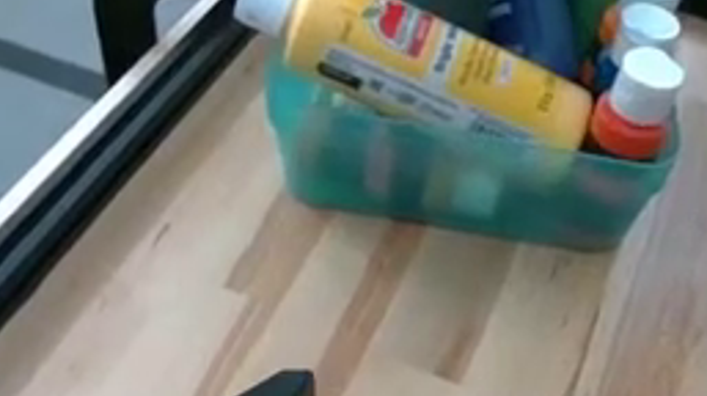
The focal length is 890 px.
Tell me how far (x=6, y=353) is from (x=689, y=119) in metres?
0.372

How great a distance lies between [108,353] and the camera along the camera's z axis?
376mm

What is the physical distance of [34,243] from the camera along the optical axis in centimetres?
39.5

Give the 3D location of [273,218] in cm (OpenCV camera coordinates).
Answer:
(-3.6, 1.1, 43.2)

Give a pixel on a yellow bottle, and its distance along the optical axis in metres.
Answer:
[427,50], 0.379 metres

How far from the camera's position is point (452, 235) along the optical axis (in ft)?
1.411

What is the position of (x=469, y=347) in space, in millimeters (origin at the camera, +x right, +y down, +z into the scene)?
(51, 66, 385)

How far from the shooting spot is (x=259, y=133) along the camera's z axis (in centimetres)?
47.3

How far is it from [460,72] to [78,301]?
0.189 meters

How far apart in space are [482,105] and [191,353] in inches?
6.32

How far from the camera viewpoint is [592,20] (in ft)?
1.432

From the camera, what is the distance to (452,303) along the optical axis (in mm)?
401

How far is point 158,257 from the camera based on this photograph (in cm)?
41.3

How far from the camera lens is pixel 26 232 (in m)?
0.404

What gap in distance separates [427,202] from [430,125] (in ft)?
0.158
